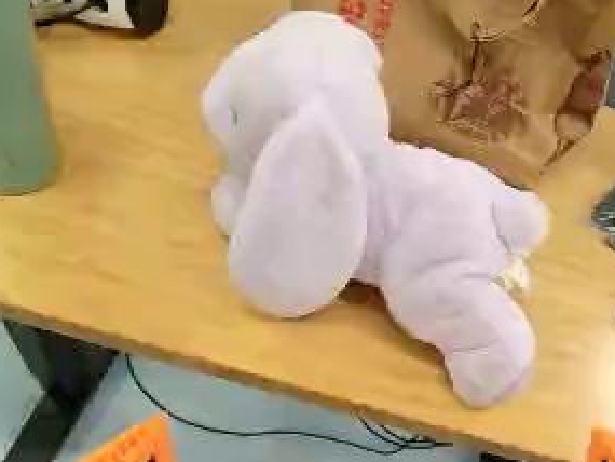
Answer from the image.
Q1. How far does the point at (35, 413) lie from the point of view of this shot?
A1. 89.5cm

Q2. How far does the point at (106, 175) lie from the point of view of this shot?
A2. 47.5cm

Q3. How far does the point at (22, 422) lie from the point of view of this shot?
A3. 92.0cm

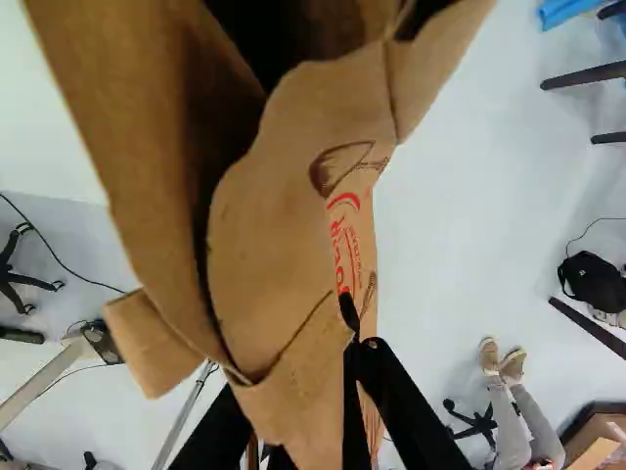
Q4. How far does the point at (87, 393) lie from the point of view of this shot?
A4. 176.5cm

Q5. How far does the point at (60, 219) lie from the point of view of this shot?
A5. 125.8cm

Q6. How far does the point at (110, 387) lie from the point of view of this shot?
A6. 172.9cm

